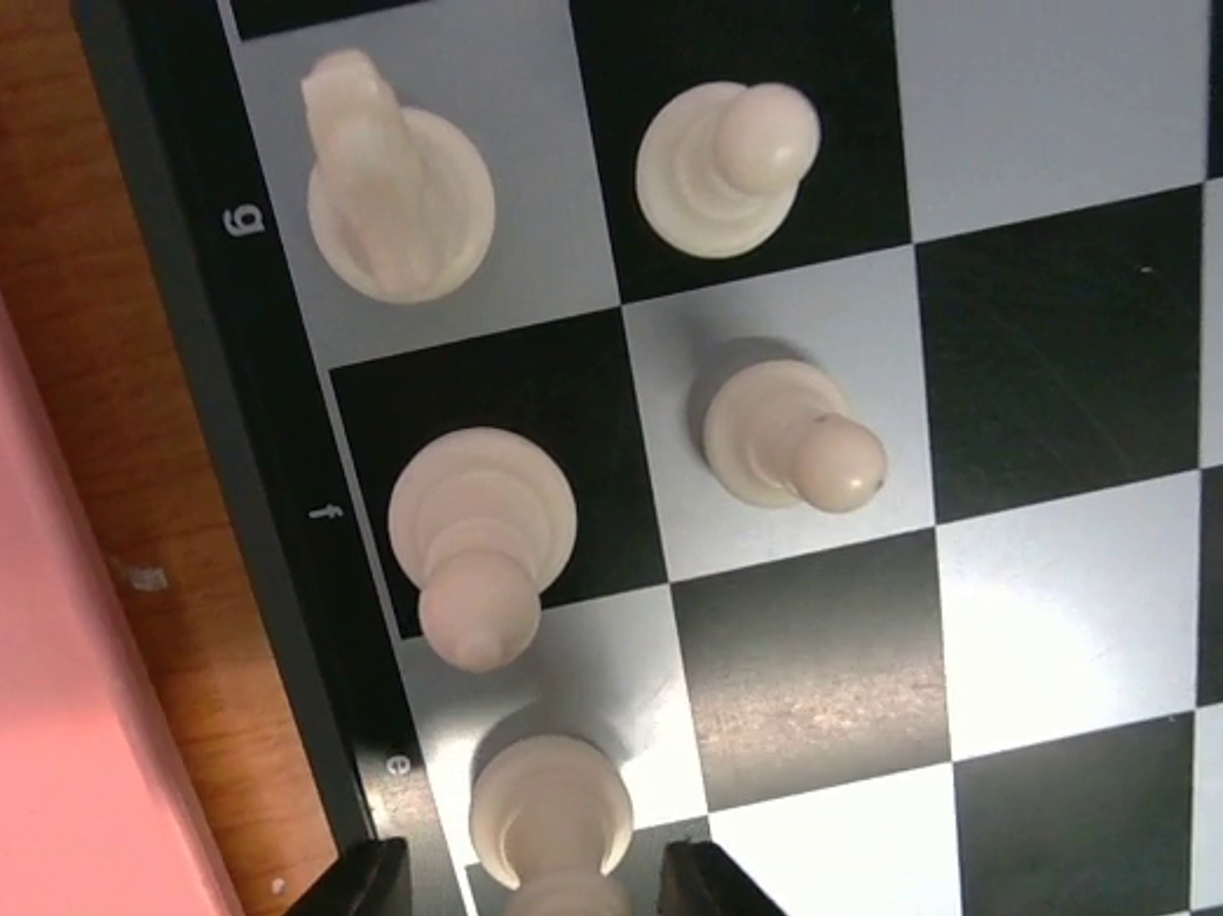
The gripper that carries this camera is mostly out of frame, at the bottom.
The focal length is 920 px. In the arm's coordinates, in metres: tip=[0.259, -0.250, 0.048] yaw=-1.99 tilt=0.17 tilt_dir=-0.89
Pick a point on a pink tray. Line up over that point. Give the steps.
Pink tray: at (12, 907)
Where the gripper would land: (539, 897)
Gap right in the image ≈ -0.073 m
Gap up in the image ≈ -0.023 m
Image right, in the arm's axes = (cos(yaw), sin(yaw)) = (cos(-1.99), sin(-1.99)) = (-0.407, -0.913)
Image up, in the arm's axes = (-sin(yaw), cos(yaw)) = (0.913, -0.407)
Move = gap right × image right + gap up × image up = -0.073 × (-0.407, -0.913) + (-0.023) × (0.913, -0.407) = (0.009, 0.076) m
Goal = tip + move = (0.259, -0.250) + (0.009, 0.076) = (0.268, -0.174) m
Length of the move = √(0.009² + 0.076²) = 0.077 m
Lined up to begin with (within 0.02 m)? 0.077 ≥ 0.02, so no
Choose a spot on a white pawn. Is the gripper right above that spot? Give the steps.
White pawn: at (732, 151)
Where the gripper would land: (539, 897)
Gap right in the image ≈ 0.014 m
Gap up in the image ≈ 0.071 m
Image right, in the arm's axes = (cos(yaw), sin(yaw)) = (cos(-1.99), sin(-1.99)) = (-0.407, -0.913)
Image up, in the arm's axes = (-sin(yaw), cos(yaw)) = (0.913, -0.407)
Move = gap right × image right + gap up × image up = 0.014 × (-0.407, -0.913) + 0.071 × (0.913, -0.407) = (0.059, -0.042) m
Goal = tip + move = (0.259, -0.250) + (0.059, -0.042) = (0.318, -0.292) m
Length of the move = √(0.059² + (-0.042)²) = 0.072 m
Lined up (within 0.02 m)? 0.072 ≥ 0.02, so no
